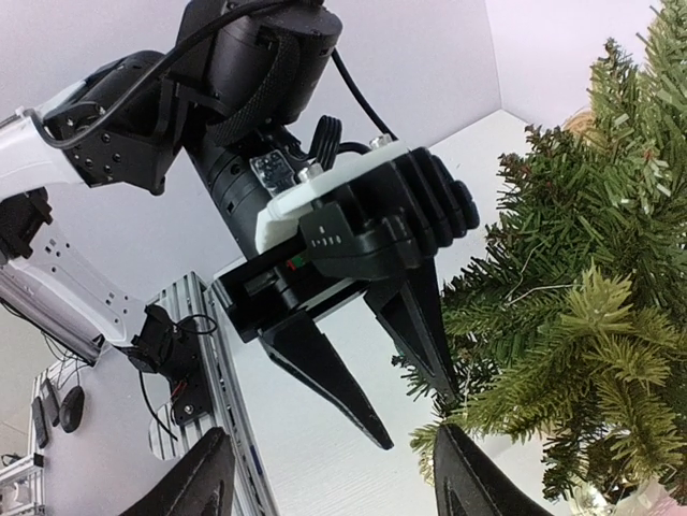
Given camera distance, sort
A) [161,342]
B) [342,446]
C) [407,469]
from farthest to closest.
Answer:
[161,342] > [342,446] > [407,469]

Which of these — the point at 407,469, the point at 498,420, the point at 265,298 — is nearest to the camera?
the point at 498,420

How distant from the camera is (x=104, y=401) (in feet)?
1.944

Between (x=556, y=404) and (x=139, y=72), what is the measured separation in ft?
0.891

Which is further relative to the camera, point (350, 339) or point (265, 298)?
point (350, 339)

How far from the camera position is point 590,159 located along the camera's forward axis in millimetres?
132

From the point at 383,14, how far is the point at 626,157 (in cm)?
54.2

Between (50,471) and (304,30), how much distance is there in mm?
888

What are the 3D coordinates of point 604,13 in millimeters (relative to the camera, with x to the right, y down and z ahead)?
(382, -348, 345)

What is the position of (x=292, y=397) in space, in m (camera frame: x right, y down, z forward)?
(-0.059, 0.189, 0.482)

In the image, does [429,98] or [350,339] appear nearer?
[350,339]

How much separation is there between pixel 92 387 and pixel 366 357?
1.919 ft

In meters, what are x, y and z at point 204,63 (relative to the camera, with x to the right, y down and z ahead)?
(-0.061, -0.091, 0.150)

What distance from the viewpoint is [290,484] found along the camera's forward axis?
404 mm

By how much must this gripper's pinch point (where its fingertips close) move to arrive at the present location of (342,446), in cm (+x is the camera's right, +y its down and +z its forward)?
(1.0, 17.7, 32.1)

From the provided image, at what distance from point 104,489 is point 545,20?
1091 mm

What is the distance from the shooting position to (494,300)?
0.163 meters

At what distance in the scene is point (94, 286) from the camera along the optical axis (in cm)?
39.7

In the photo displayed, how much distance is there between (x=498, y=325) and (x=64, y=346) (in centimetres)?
81.5

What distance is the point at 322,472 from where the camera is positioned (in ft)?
1.317

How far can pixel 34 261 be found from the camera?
0.318 meters

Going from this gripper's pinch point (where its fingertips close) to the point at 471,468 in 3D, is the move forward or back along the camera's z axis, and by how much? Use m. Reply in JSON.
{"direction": "back", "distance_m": 0.025}

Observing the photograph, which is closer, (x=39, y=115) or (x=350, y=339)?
(x=39, y=115)

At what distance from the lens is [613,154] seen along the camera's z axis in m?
0.114

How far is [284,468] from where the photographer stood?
42.1 centimetres

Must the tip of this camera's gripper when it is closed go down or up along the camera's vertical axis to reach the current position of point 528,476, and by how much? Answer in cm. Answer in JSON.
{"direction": "down", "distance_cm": 18.2}

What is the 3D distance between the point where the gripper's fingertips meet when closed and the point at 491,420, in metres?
0.076
